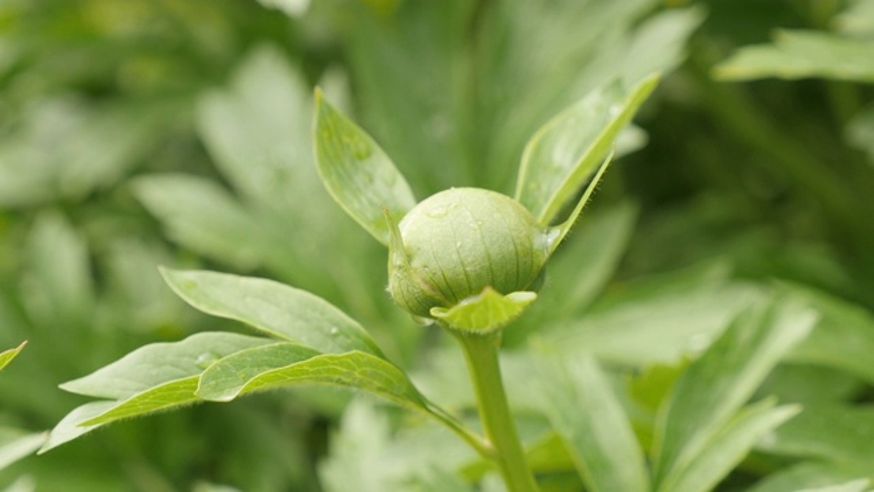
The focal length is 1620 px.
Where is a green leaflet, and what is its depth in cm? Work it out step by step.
Location: (306, 373)
Edges: (205, 371), (407, 379)
Span in the image = √((407 - 205)² + (379 - 371)²) = 202 px
Real span ≈ 4.1 cm
Distance = focal length × real span / span in the image = 1620 × 4.1 / 202 = 32.9 cm
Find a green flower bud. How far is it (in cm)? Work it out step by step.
Location: (464, 250)
Edges: (389, 271), (545, 228)
Span in the image = √((545 - 389)² + (271 - 228)²) = 162 px
Real span ≈ 3.2 cm
Distance = focal length × real span / span in the image = 1620 × 3.2 / 162 = 32.0 cm
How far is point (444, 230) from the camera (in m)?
0.324
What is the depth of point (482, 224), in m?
0.323
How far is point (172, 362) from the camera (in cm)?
33.9
